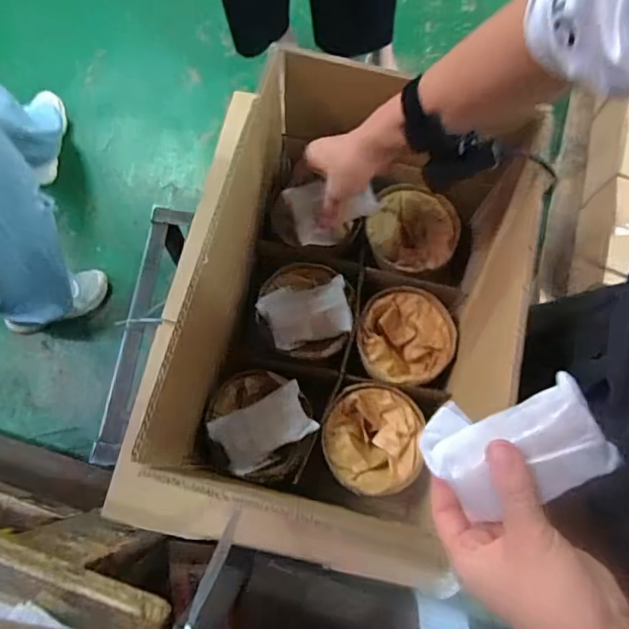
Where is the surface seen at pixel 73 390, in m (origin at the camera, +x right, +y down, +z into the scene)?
(-0.599, 0.190, 1.248)

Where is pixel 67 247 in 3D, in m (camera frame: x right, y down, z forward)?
(-0.635, -0.173, 1.295)

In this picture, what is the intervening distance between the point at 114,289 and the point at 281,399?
0.93 m

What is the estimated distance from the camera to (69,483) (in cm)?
95.3

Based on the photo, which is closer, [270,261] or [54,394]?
[270,261]

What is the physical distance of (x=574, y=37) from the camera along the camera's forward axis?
12.10 inches

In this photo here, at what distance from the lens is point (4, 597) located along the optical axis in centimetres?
41.7

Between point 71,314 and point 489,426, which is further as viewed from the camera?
point 71,314

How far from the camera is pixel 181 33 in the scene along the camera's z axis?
58.95 inches

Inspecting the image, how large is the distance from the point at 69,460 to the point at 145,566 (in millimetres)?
362

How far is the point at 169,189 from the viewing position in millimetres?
1341

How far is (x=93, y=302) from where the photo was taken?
1.23 m

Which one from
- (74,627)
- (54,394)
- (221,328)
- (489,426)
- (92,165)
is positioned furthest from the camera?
(92,165)

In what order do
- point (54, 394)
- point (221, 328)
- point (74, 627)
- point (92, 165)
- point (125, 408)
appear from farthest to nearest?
point (92, 165), point (54, 394), point (125, 408), point (221, 328), point (74, 627)

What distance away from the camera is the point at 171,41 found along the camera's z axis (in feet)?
4.91

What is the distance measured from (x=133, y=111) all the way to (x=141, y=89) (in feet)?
0.26

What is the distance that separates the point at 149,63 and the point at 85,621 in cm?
149.0

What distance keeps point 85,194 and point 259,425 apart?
1.11 meters

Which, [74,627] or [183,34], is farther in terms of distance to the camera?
[183,34]

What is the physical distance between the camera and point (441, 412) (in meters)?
0.35

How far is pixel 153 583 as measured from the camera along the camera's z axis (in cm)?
72.7

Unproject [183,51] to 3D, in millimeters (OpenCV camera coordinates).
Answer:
(-390, -781, 1495)

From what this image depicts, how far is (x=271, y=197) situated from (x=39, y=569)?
446mm
